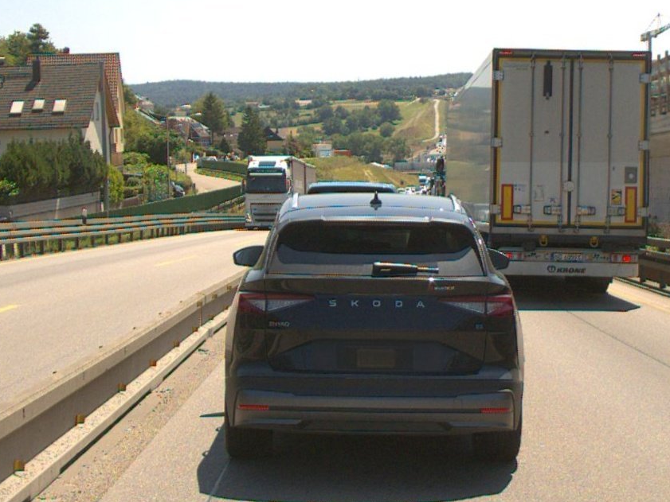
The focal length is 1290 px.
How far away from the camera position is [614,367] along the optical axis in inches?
498

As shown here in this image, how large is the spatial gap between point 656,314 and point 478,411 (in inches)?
498

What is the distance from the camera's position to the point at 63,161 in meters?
72.9

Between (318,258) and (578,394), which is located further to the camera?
(578,394)

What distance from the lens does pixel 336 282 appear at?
694 cm

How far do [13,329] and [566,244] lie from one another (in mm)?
11564

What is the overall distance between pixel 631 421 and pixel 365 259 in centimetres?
339

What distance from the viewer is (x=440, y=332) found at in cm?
693

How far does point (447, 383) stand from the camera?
273 inches

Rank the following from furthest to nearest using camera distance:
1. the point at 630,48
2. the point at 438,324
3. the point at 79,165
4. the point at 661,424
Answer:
the point at 79,165
the point at 630,48
the point at 661,424
the point at 438,324

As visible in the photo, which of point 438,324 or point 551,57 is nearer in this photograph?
point 438,324

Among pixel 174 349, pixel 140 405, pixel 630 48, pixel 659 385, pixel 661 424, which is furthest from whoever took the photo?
pixel 630 48

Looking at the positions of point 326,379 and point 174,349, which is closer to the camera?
point 326,379

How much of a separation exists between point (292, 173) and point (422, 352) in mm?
68015

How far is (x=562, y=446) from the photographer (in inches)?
335

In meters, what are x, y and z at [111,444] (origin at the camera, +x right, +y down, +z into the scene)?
(-1.47, 1.21, 8.54)

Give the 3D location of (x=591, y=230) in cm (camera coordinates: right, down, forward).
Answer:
(412, -32, 2054)

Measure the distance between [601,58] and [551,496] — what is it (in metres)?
14.4

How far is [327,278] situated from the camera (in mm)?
7020

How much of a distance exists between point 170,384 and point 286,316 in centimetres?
455

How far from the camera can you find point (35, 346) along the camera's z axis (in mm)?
14449

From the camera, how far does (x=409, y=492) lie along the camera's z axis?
7075 mm

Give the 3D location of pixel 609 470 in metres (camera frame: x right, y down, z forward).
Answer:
(1.63, 1.24, 7.65)
